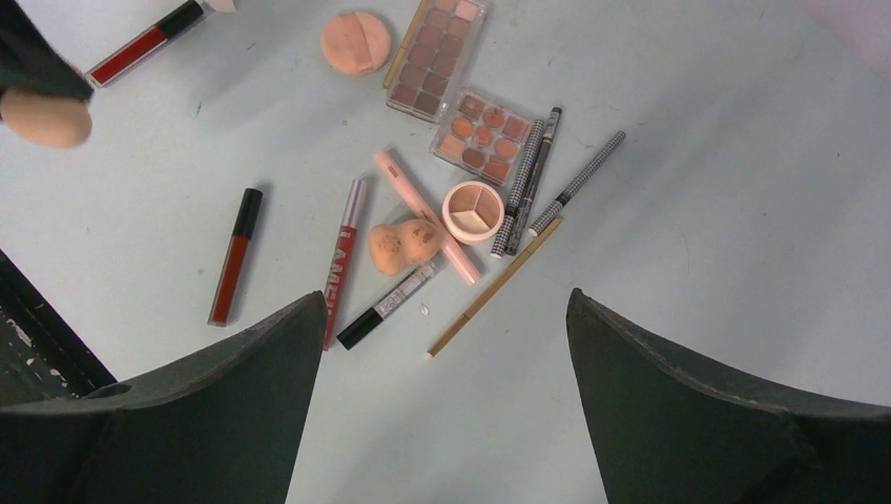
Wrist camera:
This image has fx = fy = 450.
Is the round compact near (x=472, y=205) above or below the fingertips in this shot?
above

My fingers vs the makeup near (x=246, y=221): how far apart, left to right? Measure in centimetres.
left by 14.9 centimetres

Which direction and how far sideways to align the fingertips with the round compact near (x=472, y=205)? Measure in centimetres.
right by 2.0 centimetres

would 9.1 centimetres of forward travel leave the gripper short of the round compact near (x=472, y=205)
yes

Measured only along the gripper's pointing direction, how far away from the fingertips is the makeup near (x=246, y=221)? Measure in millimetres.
149 millimetres

